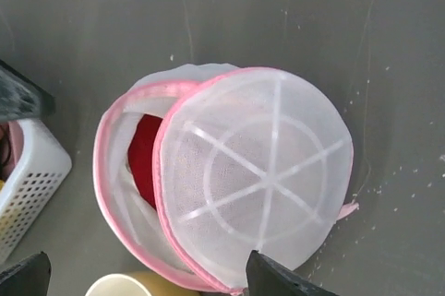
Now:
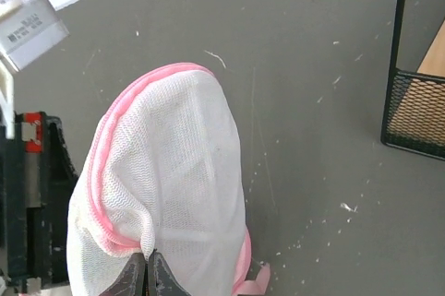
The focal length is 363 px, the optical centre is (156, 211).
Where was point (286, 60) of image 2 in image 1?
out of view
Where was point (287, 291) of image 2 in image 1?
[355, 233]
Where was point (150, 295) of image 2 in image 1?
on the gripper
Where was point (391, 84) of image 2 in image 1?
out of view
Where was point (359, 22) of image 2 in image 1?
out of view
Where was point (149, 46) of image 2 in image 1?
out of view
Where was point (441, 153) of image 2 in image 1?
out of view
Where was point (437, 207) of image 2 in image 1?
out of view
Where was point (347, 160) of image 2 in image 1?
out of view
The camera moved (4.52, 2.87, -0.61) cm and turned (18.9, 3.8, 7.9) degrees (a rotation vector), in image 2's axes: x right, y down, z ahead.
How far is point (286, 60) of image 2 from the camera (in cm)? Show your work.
Match in image 1: out of view, so can't triangulate
Depth ≈ 36.0 cm
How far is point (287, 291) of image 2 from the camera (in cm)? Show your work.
Match in image 1: (355, 233)
Lens distortion: small
Without the rotation = (355, 233) rotated by (-18.9, -3.8, -7.9) degrees = (346, 329)
Disparity in x = 346 − 287 = 59 px
Pixels from centre = 346 − 156 = 190 px
Depth = (focal length × move right − pixels from centre × move ahead) ÷ disparity = (363 × 4.52 − 190 × (-0.61)) ÷ 59 = (1640.76 − (-115.9)) ÷ 59 = 1756.66 ÷ 59 = 29.8 cm
